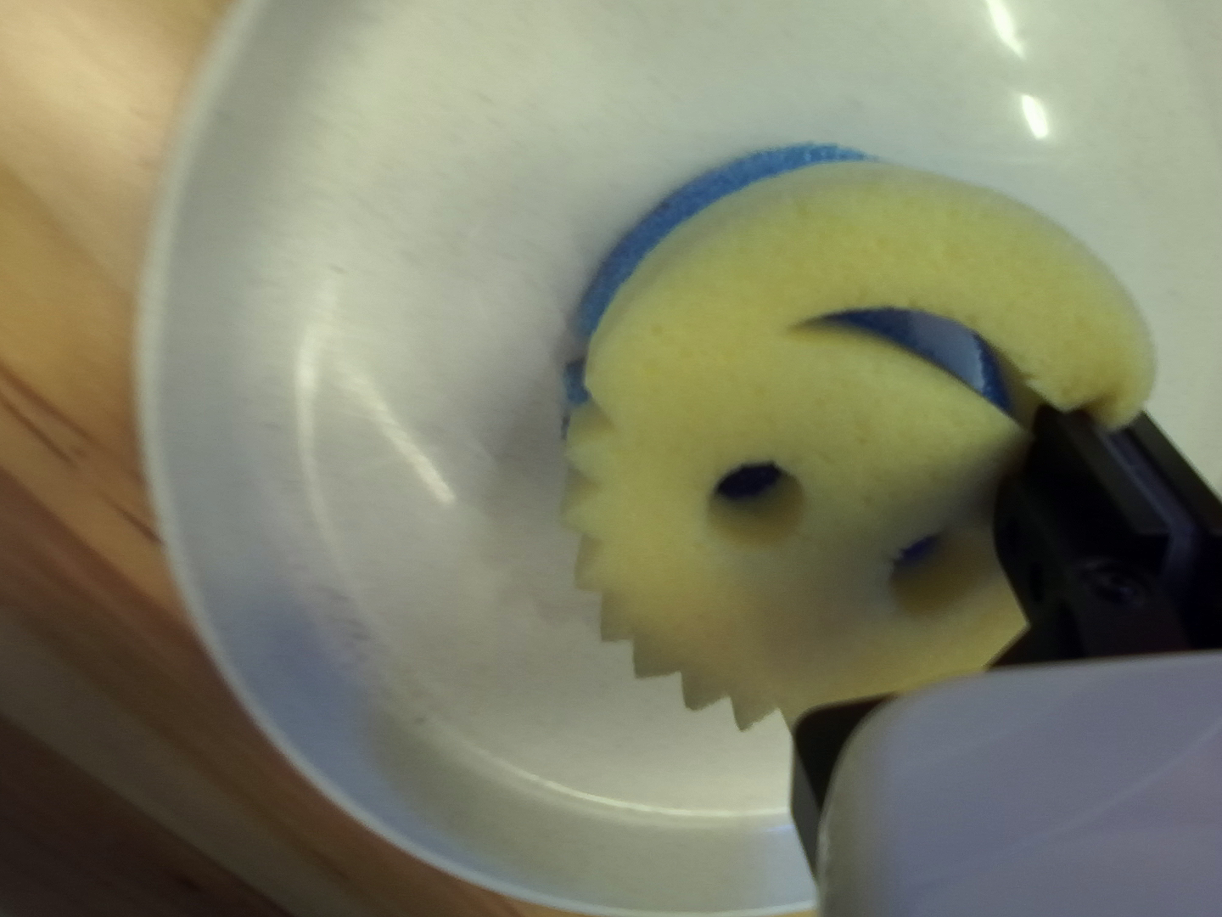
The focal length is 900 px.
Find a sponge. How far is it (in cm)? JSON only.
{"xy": [860, 374], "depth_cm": 13.8}
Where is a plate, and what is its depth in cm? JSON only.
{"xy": [470, 680], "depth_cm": 18.6}
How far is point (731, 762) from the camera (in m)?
0.218
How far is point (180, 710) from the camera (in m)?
0.175
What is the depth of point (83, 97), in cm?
13.1
